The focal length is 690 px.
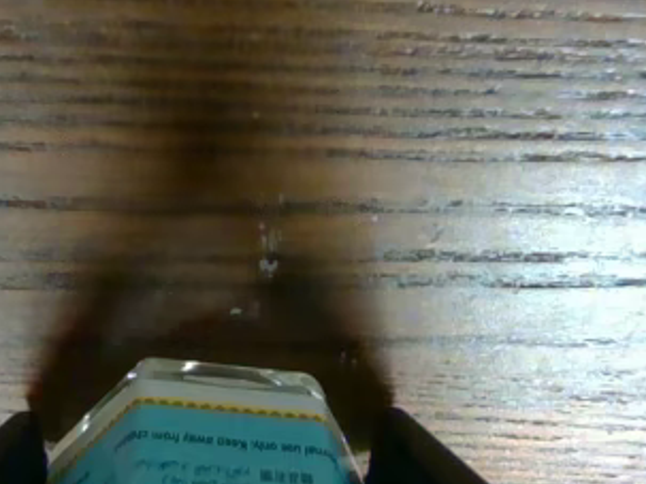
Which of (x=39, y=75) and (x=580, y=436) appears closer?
(x=39, y=75)

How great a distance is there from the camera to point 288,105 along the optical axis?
7.1cm

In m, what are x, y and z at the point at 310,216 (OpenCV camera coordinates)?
(-0.002, -0.003, 0.080)

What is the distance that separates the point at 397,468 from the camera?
8.5 centimetres

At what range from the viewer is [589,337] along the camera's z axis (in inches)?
3.77

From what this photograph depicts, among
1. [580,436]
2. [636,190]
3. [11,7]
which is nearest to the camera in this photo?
[11,7]

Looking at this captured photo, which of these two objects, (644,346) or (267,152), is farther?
(644,346)

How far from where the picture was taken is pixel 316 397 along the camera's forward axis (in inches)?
3.56

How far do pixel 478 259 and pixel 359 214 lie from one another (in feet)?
0.053

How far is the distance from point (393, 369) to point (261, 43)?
0.159 feet

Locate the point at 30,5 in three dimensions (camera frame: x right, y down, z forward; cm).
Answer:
(-2.8, -2.3, 6.2)

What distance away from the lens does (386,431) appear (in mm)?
91

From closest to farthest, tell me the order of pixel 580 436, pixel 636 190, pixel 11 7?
1. pixel 11 7
2. pixel 636 190
3. pixel 580 436

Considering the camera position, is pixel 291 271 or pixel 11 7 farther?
pixel 291 271

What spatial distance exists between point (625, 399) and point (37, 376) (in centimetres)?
8.1

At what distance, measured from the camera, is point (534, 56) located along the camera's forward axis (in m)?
0.072

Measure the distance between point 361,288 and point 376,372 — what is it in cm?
1.5

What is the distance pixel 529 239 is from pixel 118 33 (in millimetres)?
52

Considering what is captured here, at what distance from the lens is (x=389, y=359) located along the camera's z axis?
0.094 metres

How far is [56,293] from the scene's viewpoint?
0.082m

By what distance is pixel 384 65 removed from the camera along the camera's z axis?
0.070 metres

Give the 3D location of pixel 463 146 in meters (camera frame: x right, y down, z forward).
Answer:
(0.015, -0.010, 0.077)
